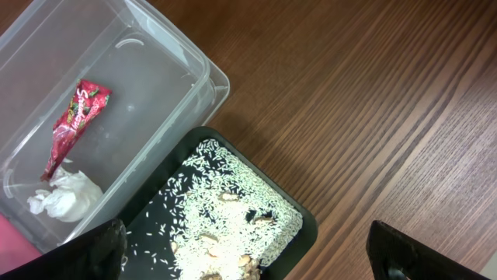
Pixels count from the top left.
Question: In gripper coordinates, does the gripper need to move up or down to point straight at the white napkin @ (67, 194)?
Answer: down

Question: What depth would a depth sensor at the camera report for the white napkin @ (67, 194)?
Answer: 289 mm

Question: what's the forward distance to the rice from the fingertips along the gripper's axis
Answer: 183 mm

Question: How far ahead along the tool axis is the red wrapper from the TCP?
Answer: 223 mm

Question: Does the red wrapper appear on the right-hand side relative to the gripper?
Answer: no

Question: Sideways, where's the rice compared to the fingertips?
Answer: left 27 mm

